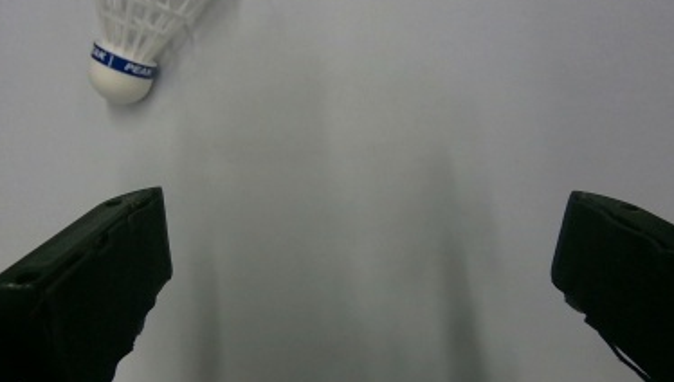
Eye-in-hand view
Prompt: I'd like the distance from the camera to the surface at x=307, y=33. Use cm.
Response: approx. 17 cm

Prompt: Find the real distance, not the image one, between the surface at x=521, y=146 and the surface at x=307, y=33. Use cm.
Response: approx. 10 cm

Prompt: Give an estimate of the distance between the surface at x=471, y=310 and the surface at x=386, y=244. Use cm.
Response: approx. 4 cm

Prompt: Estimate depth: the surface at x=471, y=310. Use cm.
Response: approx. 15 cm

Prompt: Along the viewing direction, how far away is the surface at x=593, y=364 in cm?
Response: approx. 15 cm

